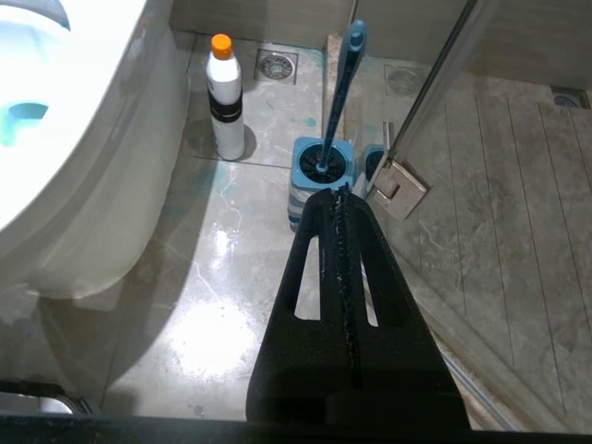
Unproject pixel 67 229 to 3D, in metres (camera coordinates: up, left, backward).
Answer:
(-0.008, 0.252, -0.436)

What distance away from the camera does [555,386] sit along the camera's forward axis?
0.660 meters

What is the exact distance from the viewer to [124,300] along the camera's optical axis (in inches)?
27.88

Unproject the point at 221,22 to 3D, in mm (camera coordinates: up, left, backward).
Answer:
(482, 181, -955)

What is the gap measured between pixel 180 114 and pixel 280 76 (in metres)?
0.276

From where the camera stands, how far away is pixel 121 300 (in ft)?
2.322

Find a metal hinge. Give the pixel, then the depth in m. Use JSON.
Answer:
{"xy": [399, 189], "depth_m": 0.496}

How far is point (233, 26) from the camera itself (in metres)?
0.963

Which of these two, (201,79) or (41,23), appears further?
(201,79)

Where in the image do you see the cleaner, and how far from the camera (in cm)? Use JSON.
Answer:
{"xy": [226, 99], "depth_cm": 68.2}

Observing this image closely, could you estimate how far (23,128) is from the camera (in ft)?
1.959

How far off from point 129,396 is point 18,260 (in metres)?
0.367

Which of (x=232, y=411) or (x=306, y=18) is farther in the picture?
(x=306, y=18)

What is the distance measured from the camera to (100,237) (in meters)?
0.599

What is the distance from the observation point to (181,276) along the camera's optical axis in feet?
2.410

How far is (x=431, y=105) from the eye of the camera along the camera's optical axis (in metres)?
0.379

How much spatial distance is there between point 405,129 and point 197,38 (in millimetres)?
749

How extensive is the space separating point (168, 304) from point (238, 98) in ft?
1.271

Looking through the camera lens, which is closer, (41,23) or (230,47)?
(41,23)
